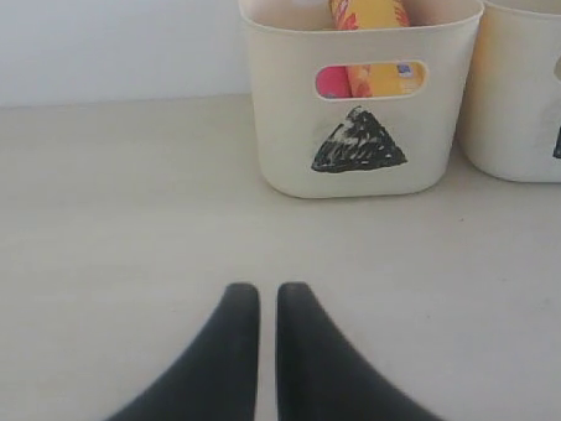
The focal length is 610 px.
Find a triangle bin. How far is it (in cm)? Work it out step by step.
Location: (289, 151)
Edge pixels: (251, 79), (468, 69)
Size in pixels = √((468 − 251)² + (79 − 69)²) = 217 px
Actual size ≈ 16.0 cm
Distance from the camera = focal length × actual size ÷ size in pixels = 610 × 16.0 ÷ 217 = 45.0 cm
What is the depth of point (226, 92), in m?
0.70
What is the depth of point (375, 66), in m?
0.46
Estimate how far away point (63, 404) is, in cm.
34.5
